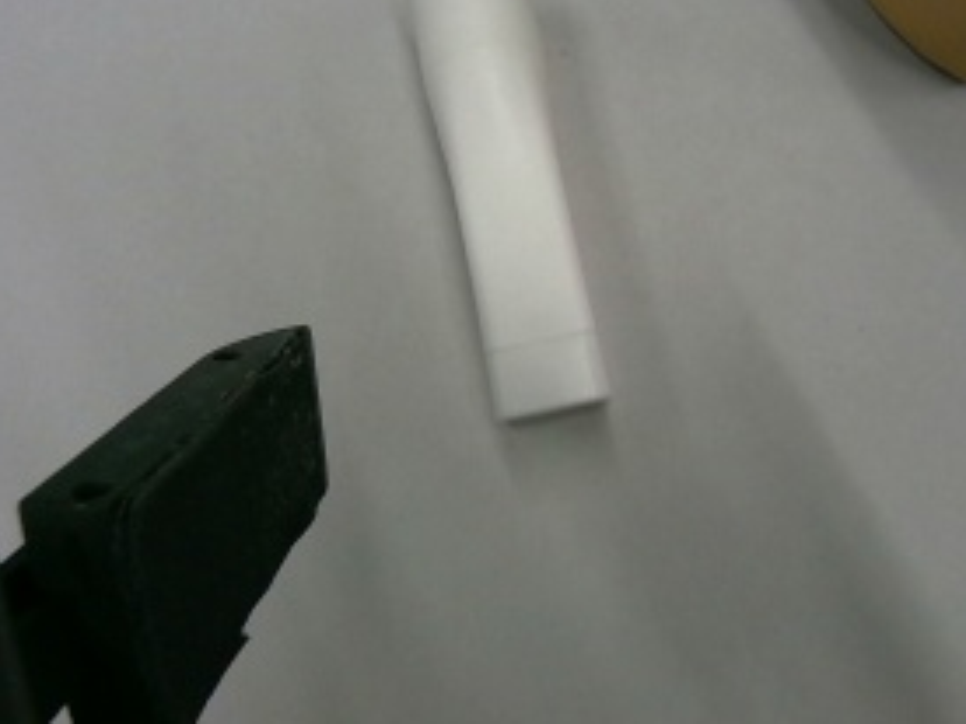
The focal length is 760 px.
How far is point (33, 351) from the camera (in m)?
0.14
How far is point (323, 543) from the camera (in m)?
0.14
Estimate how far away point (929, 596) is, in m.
0.14
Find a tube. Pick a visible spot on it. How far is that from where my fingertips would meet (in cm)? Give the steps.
Where the fingertips would meet: at (650, 348), depth: about 11.2 cm
Tube: at (505, 274), depth: about 14.3 cm
Ahead = object depth - fingertip depth = 14.3 - 11.2 = 3.1 cm
Right of the fingertips: about -2.5 cm
Down from the fingertips: about -1.2 cm
Straight-line distance = sqrt(ahead^2 + right^2 + down^2) = sqrt(3.1^2 + (-2.5)^2 + (-1.2)^2) = 4.2 cm
